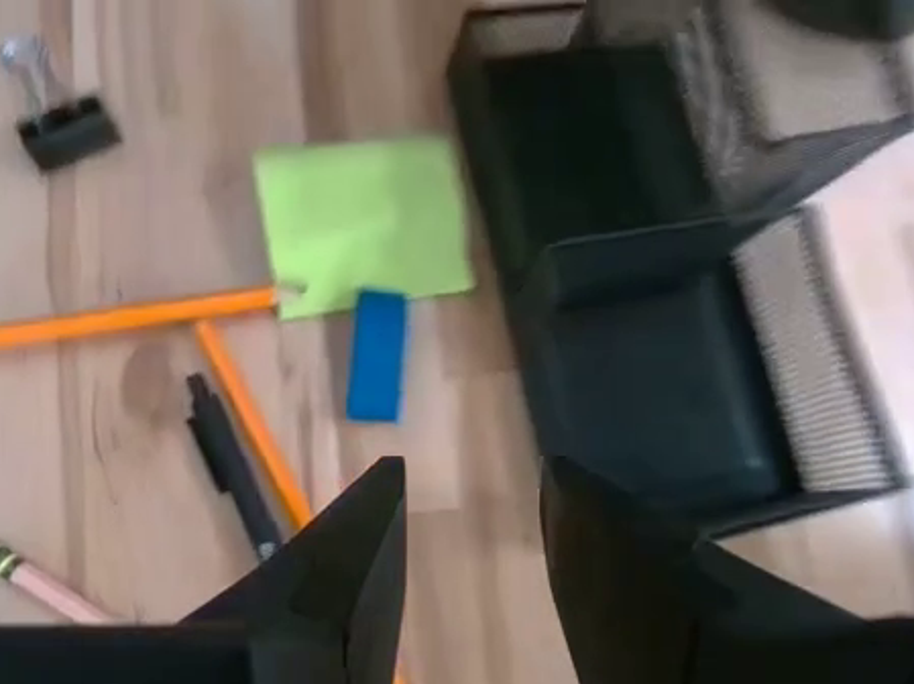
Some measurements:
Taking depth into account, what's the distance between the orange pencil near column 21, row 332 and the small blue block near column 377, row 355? Around 0.122 meters
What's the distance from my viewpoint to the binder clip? Around 0.245 meters
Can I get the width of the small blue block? Around 0.020 meters
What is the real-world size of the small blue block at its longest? Around 0.049 meters
